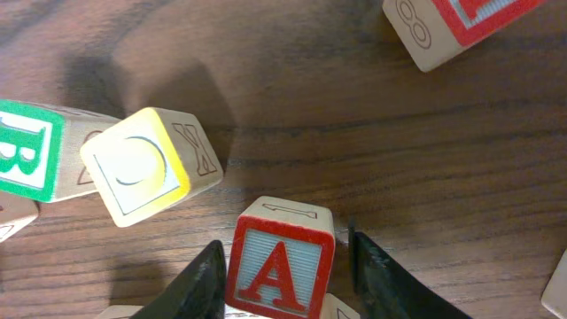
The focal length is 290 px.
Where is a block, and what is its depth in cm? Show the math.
Position in the image: (282, 252)
Opposite edges: (232, 249), (329, 268)
Apparent span = sqrt((329 - 232)^2 + (268 - 249)^2) = 99 px
Real span: about 2.8 cm
Distance from the camera = focal length * real span / apparent span = 290 * 2.8 / 99 = 8.2 cm
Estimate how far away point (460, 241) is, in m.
0.107
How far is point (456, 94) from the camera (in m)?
0.105
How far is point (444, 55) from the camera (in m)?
0.086
